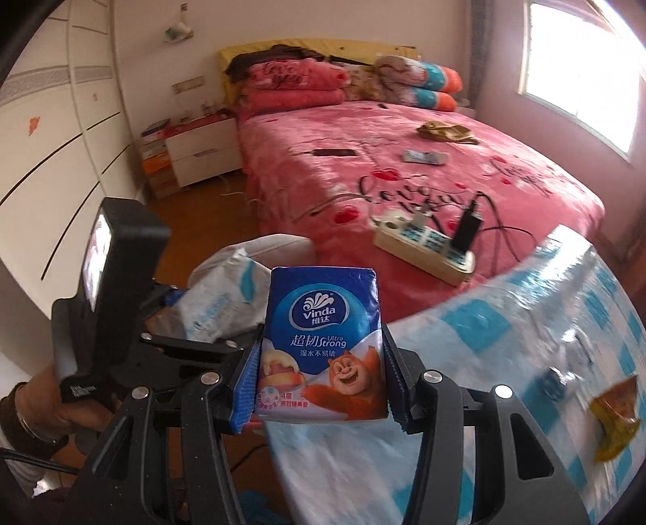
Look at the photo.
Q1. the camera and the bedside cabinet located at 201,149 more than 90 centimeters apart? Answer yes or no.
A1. yes

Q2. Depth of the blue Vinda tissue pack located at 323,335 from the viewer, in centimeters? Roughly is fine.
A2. 10

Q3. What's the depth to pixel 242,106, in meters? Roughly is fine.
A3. 1.35

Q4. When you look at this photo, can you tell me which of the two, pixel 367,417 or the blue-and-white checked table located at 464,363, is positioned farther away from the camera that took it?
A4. blue-and-white checked table located at 464,363

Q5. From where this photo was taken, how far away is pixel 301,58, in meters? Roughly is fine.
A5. 1.18

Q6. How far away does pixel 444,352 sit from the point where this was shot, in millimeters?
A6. 174

